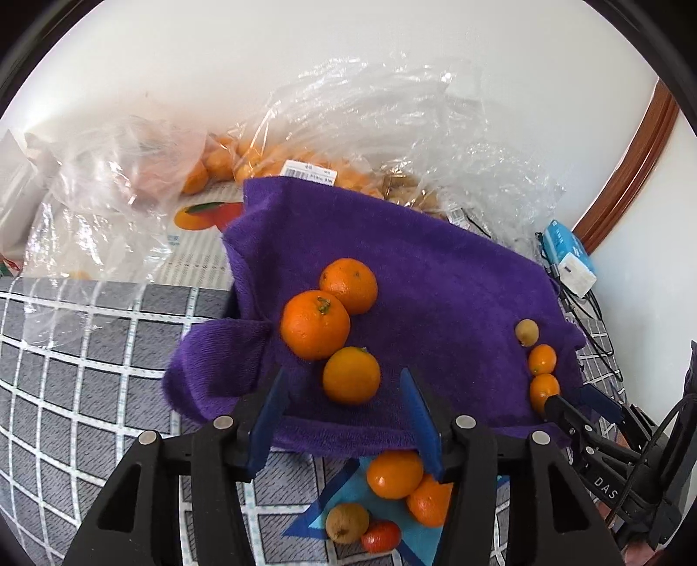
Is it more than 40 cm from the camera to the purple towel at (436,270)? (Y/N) N
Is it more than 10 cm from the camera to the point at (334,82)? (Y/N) Y
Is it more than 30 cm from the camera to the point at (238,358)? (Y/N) N
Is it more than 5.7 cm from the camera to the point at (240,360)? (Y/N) Y
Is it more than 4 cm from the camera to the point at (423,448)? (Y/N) Y
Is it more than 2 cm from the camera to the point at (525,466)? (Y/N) Y
